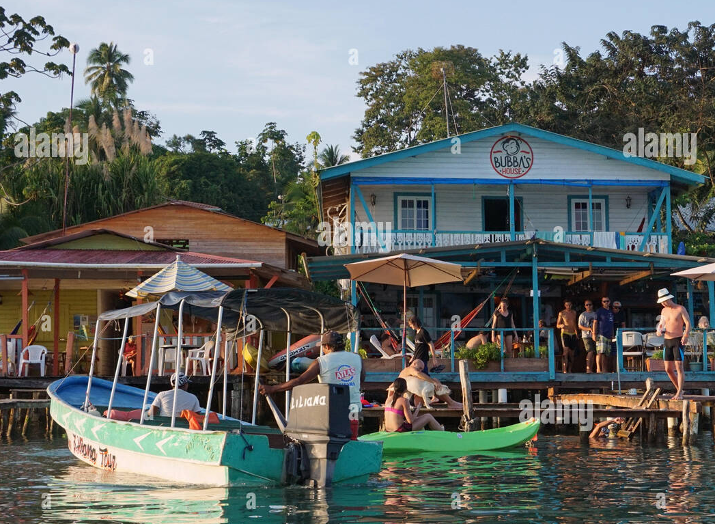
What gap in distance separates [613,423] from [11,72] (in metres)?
25.6

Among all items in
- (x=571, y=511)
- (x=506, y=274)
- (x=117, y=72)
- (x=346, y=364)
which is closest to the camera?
(x=571, y=511)

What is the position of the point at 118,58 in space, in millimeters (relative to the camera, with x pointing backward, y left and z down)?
(-52550, 13239, -11272)

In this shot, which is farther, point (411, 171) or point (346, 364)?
point (411, 171)

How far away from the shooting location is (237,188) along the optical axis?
50158mm

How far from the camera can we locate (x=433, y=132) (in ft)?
139

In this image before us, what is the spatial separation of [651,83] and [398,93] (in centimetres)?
1304

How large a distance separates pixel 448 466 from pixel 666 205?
53.8 feet

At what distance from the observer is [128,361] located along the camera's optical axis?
22.0 m

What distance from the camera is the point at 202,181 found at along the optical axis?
47279 mm

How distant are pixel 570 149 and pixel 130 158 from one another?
57.0ft

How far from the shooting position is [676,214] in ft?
114

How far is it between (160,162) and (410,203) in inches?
851

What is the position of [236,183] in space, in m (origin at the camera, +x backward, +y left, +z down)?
(-50.16, 6.39, -4.15)

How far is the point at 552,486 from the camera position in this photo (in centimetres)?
1138

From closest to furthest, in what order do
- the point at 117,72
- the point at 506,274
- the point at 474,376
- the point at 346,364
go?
the point at 346,364 < the point at 474,376 < the point at 506,274 < the point at 117,72

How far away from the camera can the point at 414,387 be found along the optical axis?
1598 centimetres

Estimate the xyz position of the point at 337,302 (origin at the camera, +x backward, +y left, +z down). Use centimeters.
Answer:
(-1238, 26, 54)

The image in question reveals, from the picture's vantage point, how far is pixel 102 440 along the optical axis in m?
12.9

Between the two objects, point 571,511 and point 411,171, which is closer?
point 571,511

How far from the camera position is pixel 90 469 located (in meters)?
13.5

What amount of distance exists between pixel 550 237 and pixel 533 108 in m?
14.2

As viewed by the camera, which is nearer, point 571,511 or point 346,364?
point 571,511
